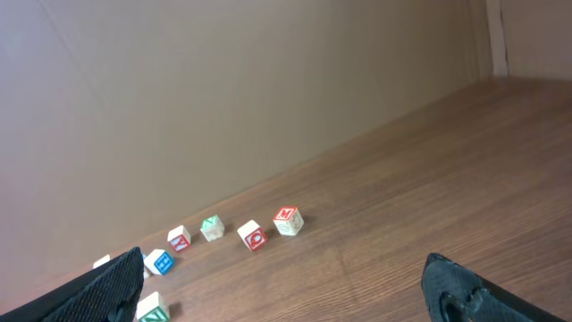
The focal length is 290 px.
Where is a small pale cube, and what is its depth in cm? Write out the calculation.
Location: (213, 226)
Endpoints: (207, 218), (217, 238)
Span in pixels = sqrt((217 - 207)^2 + (238 - 218)^2) = 22 px
Real span: about 3.9 cm
Depth = focal length * real span / span in pixels = 290 * 3.9 / 22 = 51.4 cm
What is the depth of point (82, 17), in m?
0.484
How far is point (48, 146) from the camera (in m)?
0.549
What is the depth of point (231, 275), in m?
0.405
